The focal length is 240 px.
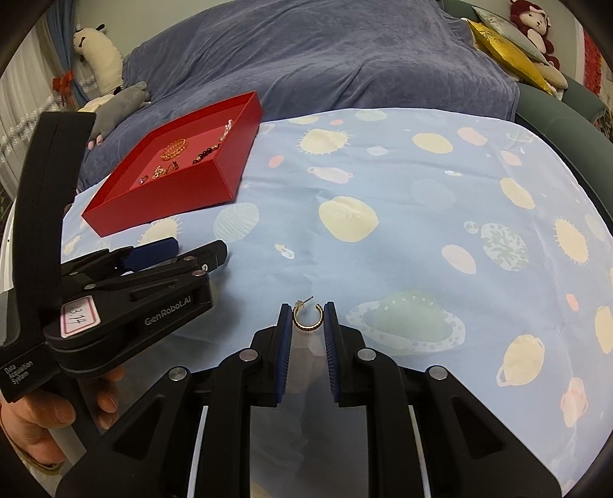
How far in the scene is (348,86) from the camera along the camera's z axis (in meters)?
0.623

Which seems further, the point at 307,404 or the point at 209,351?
the point at 209,351

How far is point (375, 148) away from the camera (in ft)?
0.798

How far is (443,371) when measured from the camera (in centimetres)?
6.1

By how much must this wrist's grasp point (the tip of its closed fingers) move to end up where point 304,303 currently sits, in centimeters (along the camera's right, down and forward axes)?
(-0.3, -0.2, 1.7)

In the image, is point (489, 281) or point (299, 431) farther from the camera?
point (489, 281)

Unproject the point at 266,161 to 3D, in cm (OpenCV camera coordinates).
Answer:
(-4.7, -10.0, 25.7)

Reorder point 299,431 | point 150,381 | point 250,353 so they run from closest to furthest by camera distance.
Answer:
point 250,353 → point 299,431 → point 150,381

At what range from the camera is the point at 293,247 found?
0.580 ft

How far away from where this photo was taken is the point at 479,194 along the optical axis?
7.07 inches

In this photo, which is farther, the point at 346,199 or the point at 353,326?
the point at 346,199

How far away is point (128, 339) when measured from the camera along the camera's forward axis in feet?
0.218

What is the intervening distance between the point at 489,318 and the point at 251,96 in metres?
0.430

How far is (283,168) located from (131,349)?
22.1cm

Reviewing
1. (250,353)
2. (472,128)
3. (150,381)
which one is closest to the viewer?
(250,353)

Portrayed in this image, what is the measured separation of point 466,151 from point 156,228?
1.234ft

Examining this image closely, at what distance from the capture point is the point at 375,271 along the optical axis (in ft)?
0.501

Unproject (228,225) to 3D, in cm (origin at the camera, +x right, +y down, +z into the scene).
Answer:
(-7.1, -2.1, 20.6)

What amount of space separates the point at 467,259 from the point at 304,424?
15.4 cm

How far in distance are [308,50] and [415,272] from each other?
109.5 centimetres

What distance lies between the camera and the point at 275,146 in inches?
10.92

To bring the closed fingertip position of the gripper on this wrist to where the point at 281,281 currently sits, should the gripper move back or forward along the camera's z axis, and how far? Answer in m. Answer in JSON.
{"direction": "forward", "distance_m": 0.032}

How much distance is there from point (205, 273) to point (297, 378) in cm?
7.7

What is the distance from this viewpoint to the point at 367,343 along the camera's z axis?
126 mm

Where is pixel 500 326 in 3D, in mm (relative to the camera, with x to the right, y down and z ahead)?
(126, 51, 109)

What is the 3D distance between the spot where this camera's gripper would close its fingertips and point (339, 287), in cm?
3.2

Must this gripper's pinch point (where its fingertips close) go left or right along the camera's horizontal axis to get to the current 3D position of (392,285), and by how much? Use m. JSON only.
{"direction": "right", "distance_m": 0.054}
